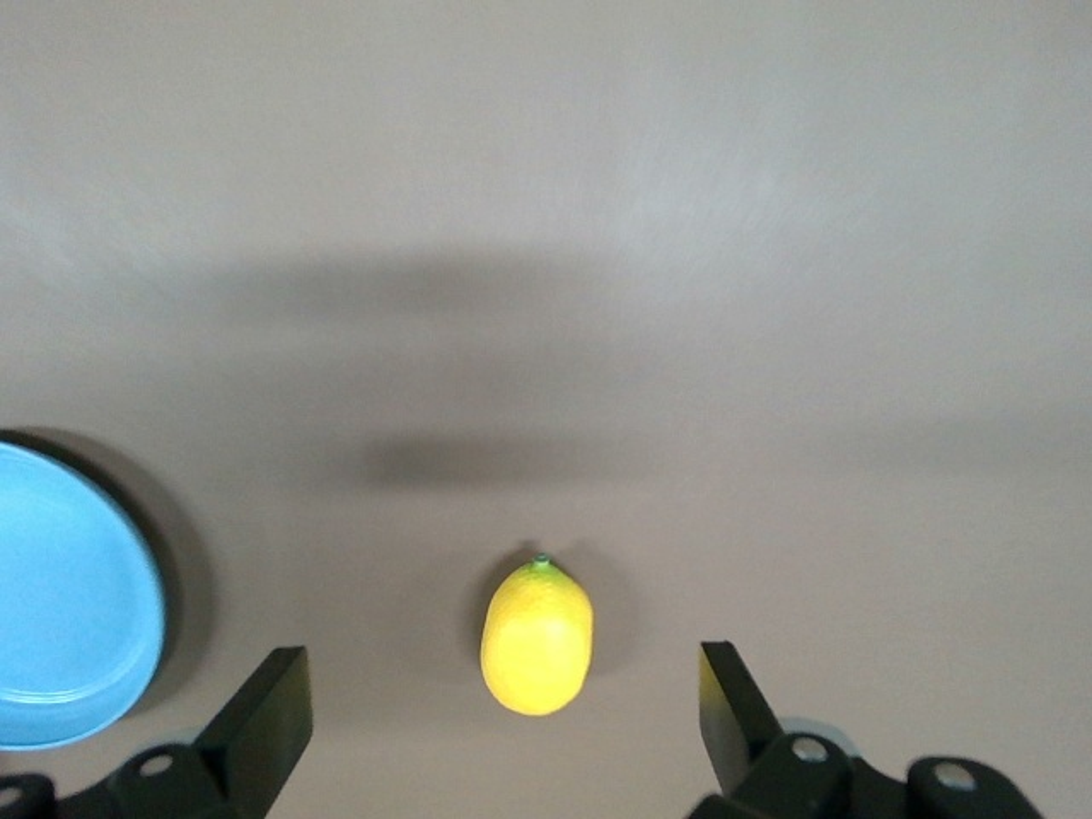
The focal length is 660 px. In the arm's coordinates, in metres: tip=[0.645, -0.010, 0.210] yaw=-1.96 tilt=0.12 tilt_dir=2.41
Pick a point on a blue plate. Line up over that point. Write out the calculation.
Blue plate: pixel (60, 596)
Spot straight below the gripper: (543, 429)
Gap right in the picture ≈ -0.297 m
Gap up in the picture ≈ -0.104 m
Picture right, in the arm's axes = (cos(yaw), sin(yaw)) = (cos(-1.96), sin(-1.96)) = (-0.379, -0.925)
Picture up, in the arm's axes = (-sin(yaw), cos(yaw)) = (0.925, -0.379)
Move = gap right × picture right + gap up × picture up = -0.297 × (-0.379, -0.925) + (-0.104) × (0.925, -0.379) = (0.016, 0.314) m
Target = tip + move = (0.645, -0.010) + (0.016, 0.314) = (0.661, 0.304) m
Distance to move = √(0.016² + 0.314²) = 0.314 m
Lined up already (within 0.02 m)? 0.314 ≥ 0.02, so no
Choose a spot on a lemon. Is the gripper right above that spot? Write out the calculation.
Lemon: pixel (538, 638)
Spot straight below the gripper: (543, 429)
Gap right in the picture ≈ -0.001 m
Gap up in the picture ≈ -0.098 m
Picture right, in the arm's axes = (cos(yaw), sin(yaw)) = (cos(-1.96), sin(-1.96)) = (-0.379, -0.925)
Picture up, in the arm's axes = (-sin(yaw), cos(yaw)) = (0.925, -0.379)
Move = gap right × picture right + gap up × picture up = -0.001 × (-0.379, -0.925) + (-0.098) × (0.925, -0.379) = (-0.090, 0.038) m
Target = tip + move = (0.645, -0.010) + (-0.090, 0.038) = (0.555, 0.028) m
Distance to move = √((-0.090)² + 0.038²) = 0.098 m
Lined up (within 0.02 m)? 0.098 ≥ 0.02, so no
